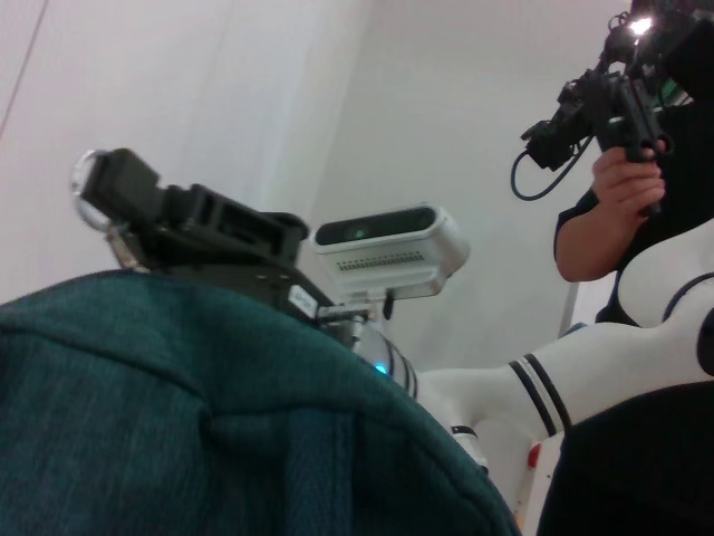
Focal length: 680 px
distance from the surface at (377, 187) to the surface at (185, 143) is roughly 68.1 centimetres
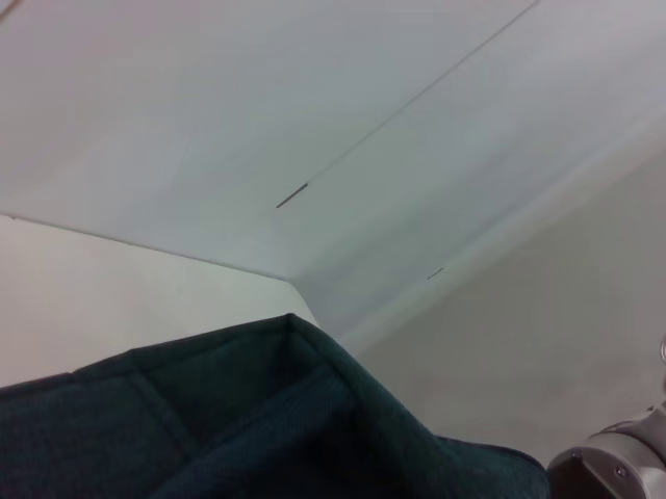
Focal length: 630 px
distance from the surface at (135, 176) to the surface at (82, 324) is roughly 12.1 centimetres
